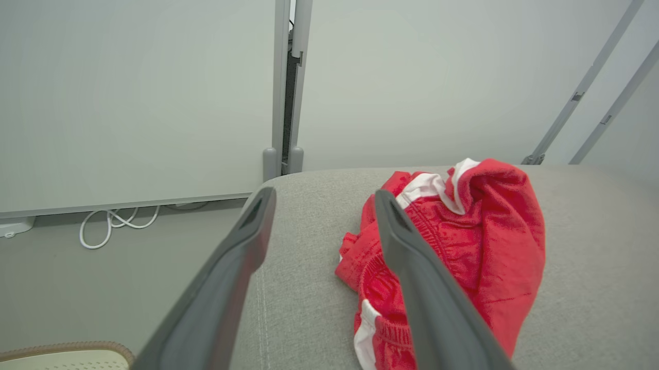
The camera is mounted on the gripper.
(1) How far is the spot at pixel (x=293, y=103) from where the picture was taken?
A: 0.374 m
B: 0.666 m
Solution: B: 0.666 m
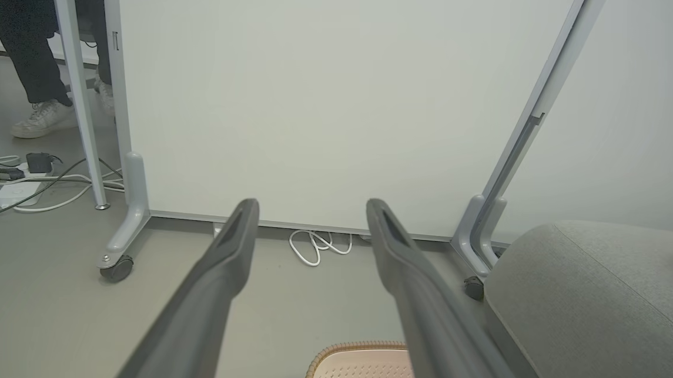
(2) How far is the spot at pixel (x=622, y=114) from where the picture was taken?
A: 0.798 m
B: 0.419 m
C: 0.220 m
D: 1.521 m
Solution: A: 0.798 m
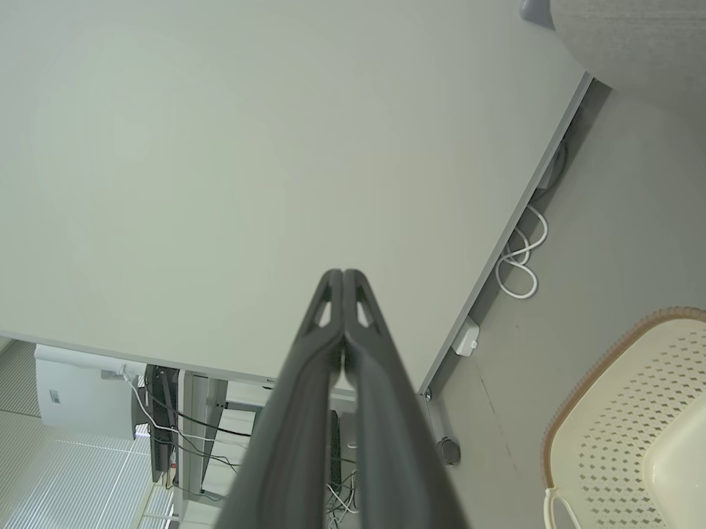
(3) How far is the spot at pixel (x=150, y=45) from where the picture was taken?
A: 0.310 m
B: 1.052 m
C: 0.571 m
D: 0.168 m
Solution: C: 0.571 m
